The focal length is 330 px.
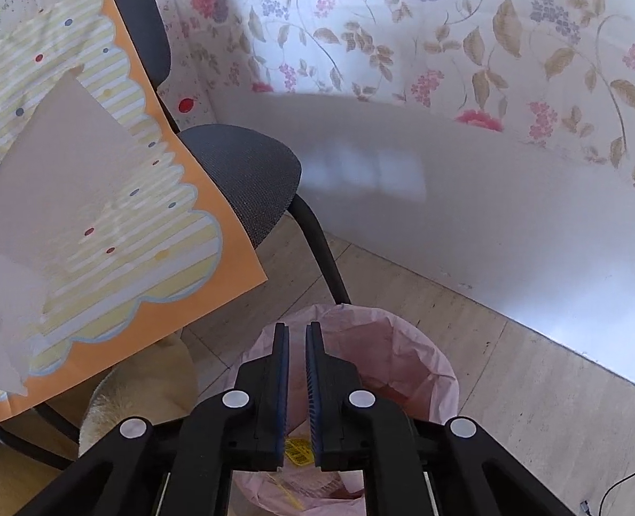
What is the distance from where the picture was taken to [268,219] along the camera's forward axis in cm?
29.0

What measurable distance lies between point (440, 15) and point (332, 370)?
1.584 feet

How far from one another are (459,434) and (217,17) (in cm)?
85.1

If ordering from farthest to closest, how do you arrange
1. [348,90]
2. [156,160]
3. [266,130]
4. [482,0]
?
[266,130] > [348,90] > [156,160] > [482,0]

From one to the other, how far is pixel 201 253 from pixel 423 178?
45.8 centimetres

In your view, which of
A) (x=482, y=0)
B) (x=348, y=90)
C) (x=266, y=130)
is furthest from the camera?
(x=266, y=130)

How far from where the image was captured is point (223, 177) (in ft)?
1.048

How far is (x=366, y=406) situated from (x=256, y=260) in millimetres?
215

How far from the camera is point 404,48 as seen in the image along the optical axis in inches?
16.68

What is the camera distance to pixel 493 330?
64.2 centimetres

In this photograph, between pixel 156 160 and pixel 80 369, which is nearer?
pixel 80 369

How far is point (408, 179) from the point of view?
1.998 ft

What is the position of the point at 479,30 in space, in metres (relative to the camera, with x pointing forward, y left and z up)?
(0.328, -0.227, 0.305)

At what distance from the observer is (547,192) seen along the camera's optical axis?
0.418 meters

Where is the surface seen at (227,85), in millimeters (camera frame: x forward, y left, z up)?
(755, 229, 453)

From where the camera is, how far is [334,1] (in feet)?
1.401

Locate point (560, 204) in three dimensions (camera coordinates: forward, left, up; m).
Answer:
(0.412, -0.387, 0.082)

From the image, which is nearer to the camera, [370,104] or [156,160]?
[156,160]

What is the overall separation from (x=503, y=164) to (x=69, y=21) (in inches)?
29.74

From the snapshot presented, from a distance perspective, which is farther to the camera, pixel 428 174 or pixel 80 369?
pixel 428 174

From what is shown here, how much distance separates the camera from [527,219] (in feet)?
1.565

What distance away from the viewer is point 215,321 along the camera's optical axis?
784mm

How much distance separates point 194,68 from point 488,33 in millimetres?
778
